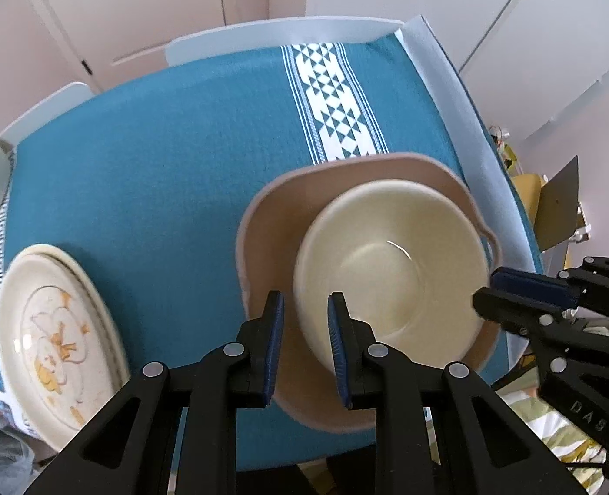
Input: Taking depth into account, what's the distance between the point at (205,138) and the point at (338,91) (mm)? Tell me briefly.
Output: It comes to 128 mm.
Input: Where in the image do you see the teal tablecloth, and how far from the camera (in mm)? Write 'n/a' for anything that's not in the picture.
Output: (154,161), 191 mm
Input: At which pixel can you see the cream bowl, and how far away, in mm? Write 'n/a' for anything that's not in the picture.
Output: (393,270), 175 mm
